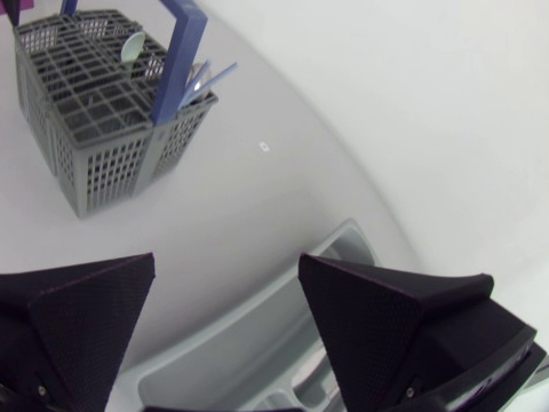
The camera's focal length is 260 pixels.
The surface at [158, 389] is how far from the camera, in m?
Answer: approx. 0.177 meters
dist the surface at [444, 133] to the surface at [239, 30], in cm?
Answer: approx. 63.4 centimeters
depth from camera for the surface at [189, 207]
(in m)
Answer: approx. 0.294 meters
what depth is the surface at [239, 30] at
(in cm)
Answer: approx. 65.7 centimeters
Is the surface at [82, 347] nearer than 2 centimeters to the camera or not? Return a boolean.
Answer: false
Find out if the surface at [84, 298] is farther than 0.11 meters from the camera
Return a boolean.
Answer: false
